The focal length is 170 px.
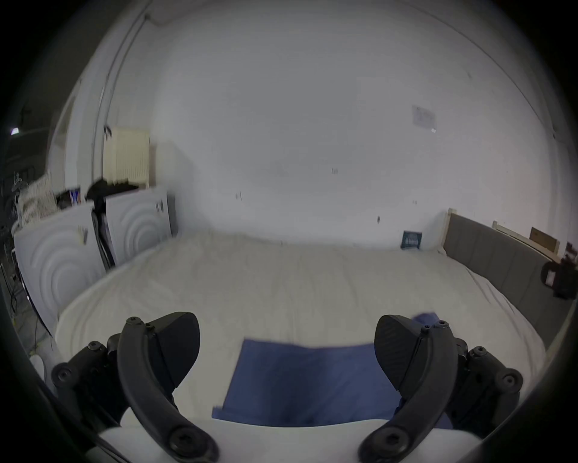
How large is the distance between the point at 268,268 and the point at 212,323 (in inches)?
14.48

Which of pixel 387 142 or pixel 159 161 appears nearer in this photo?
pixel 387 142

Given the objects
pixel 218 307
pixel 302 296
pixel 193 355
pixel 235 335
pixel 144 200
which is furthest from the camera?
pixel 144 200

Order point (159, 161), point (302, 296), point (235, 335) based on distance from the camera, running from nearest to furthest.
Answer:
1. point (235, 335)
2. point (302, 296)
3. point (159, 161)

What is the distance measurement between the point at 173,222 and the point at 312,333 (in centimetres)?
146.5

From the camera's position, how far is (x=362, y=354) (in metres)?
0.337

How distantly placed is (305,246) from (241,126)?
92.5 centimetres

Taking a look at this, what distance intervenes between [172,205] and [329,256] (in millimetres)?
1351

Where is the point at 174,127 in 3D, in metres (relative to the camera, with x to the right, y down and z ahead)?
(-0.971, -0.890, 1.055)

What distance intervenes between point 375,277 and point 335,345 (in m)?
0.428

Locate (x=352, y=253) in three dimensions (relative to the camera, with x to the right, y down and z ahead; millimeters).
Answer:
(370, 122, 949)

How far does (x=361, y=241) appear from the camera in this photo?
1.135 m

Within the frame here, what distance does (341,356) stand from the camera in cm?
33.9

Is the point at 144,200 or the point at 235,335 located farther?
the point at 144,200

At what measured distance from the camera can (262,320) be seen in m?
0.453

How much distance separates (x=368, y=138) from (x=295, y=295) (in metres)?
1.032

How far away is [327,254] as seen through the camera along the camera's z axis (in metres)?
0.933

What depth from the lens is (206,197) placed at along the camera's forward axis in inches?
47.28

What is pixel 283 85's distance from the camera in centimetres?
88.5

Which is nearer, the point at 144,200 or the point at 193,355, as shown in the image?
the point at 193,355

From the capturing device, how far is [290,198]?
1.118 m

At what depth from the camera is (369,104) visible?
2.795ft

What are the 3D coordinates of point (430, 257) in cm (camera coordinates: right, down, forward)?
(91.7, 16.6, 86.6)
